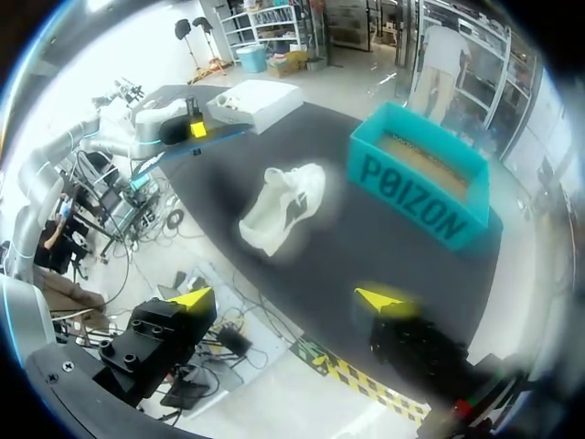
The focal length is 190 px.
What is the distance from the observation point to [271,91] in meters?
0.708

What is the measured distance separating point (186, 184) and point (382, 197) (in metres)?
0.670

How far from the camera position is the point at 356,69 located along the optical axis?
8.534 feet

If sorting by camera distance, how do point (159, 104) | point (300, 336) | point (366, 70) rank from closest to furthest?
1. point (300, 336)
2. point (159, 104)
3. point (366, 70)

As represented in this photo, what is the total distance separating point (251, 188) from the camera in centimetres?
58.5

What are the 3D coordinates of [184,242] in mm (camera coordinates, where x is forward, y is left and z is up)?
(1436, 841, -173)

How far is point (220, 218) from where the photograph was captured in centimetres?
55.6

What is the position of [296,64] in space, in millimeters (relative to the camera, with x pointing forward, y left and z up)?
(2550, -186, 2752)

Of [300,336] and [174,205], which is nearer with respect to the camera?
[300,336]

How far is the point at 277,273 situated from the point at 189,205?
38.9cm

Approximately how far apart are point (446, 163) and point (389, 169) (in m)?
0.342

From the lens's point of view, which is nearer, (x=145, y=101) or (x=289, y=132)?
(x=289, y=132)

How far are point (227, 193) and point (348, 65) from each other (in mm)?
3966

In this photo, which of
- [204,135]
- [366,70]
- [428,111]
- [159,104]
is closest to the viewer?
[204,135]

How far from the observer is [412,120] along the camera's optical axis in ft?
1.534

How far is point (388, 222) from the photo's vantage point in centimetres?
46.4

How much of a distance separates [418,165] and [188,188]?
81.6 cm

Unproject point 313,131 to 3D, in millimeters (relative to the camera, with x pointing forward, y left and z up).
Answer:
(673, -103, 344)

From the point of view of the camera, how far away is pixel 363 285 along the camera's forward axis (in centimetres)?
40.7

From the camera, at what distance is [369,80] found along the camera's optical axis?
7.624 ft

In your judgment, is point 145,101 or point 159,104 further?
point 145,101

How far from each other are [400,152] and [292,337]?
1.102m

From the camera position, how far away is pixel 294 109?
0.765 meters
